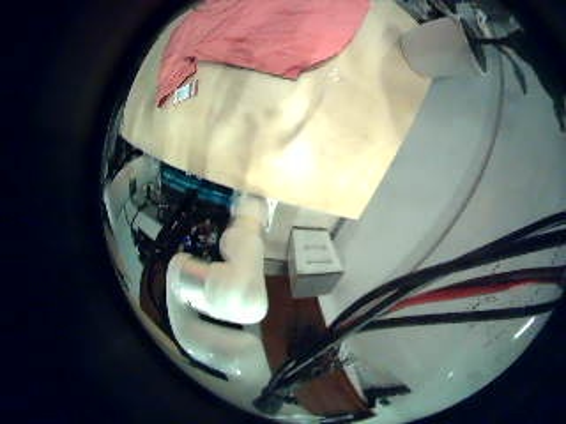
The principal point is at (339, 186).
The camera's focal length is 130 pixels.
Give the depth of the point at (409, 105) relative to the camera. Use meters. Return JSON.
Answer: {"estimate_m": 0.341}
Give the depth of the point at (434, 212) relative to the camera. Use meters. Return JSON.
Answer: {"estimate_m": 0.625}
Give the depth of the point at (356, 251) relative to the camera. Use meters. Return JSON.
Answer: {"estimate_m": 1.022}
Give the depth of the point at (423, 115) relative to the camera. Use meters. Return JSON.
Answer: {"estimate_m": 0.764}
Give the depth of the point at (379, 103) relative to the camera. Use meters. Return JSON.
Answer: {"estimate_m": 0.314}
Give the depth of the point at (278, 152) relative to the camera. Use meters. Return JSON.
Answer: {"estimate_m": 0.293}
